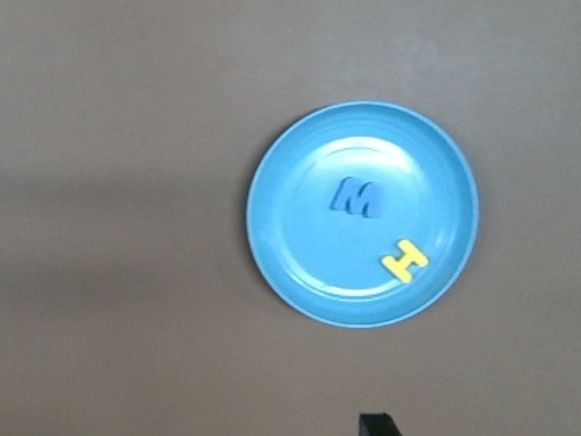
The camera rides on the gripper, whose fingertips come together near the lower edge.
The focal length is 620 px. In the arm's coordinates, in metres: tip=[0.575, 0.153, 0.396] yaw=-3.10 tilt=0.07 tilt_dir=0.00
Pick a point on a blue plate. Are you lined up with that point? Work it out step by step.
Blue plate: at (312, 261)
Going straight down, the gripper lands at: (234, 216)
Gap right in the picture ~ 0.070 m
Gap up in the picture ~ -0.040 m
Picture right, in the arm's axes = (cos(yaw), sin(yaw)) = (cos(-3.10), sin(-3.10)) = (-0.999, -0.042)
Picture up, in the arm's axes = (-sin(yaw), cos(yaw)) = (0.042, -0.999)
Move = gap right * picture right + gap up * picture up = 0.070 * (-0.999, -0.042) + (-0.040) * (0.042, -0.999) = (-0.072, 0.037) m
Target = tip + move = (0.575, 0.153) + (-0.072, 0.037) = (0.503, 0.190) m
Length of the move = sqrt((-0.072)**2 + 0.037**2) = 0.081 m
Lined up (within 0.02 m)? 0.081 >= 0.02, so no
